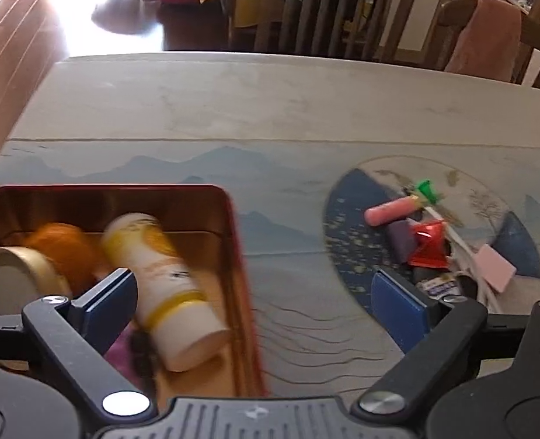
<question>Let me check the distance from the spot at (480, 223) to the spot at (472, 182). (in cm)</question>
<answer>6.4 cm</answer>
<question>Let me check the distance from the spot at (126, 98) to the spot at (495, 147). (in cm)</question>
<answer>47.1 cm</answer>
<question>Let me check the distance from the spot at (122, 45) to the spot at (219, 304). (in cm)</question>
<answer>204.0 cm</answer>
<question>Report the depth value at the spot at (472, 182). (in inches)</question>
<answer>18.2 in</answer>
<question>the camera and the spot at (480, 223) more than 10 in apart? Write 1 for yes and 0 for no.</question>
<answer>1</answer>
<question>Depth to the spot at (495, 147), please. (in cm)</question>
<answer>52.5 cm</answer>
